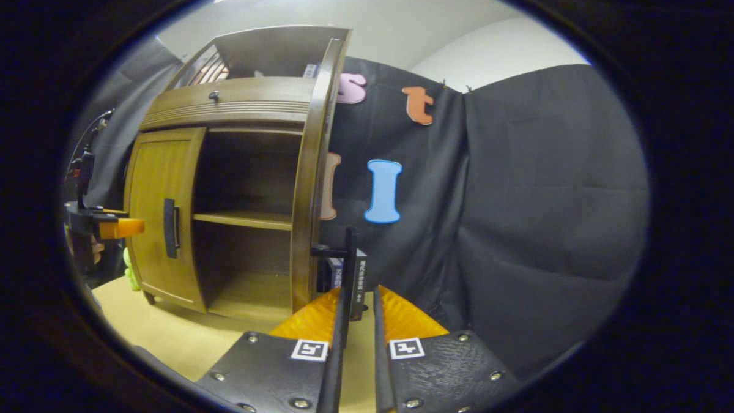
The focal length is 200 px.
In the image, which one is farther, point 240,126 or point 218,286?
point 218,286

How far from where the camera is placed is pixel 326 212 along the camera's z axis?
78.5 cm

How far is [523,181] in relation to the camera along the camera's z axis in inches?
24.71

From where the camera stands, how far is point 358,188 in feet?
2.716

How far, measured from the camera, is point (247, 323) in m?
0.401

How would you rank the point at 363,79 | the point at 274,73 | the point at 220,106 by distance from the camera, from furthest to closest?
the point at 363,79
the point at 274,73
the point at 220,106

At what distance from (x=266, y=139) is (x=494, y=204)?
0.908 metres

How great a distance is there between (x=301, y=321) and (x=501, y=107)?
3.936 feet

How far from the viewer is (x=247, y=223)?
0.341m

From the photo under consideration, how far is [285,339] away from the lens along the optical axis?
63 millimetres

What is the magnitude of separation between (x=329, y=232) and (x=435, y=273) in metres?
0.592

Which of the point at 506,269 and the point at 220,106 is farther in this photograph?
the point at 506,269

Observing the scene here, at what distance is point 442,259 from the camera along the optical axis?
91.2 cm

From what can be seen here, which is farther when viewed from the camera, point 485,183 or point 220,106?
point 485,183

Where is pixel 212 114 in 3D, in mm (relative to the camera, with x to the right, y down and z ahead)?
(-338, -233, 283)

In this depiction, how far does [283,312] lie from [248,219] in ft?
1.017

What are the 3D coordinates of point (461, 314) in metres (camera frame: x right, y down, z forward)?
(0.500, 0.632, 0.786)

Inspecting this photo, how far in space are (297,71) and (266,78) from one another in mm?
470

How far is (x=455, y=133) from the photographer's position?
2.998 ft

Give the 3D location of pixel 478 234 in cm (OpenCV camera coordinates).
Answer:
(52.4, 14.5, 80.1)

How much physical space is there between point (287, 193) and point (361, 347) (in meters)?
0.637

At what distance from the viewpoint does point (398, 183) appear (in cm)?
87.4

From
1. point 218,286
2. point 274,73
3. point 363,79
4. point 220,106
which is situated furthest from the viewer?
point 363,79
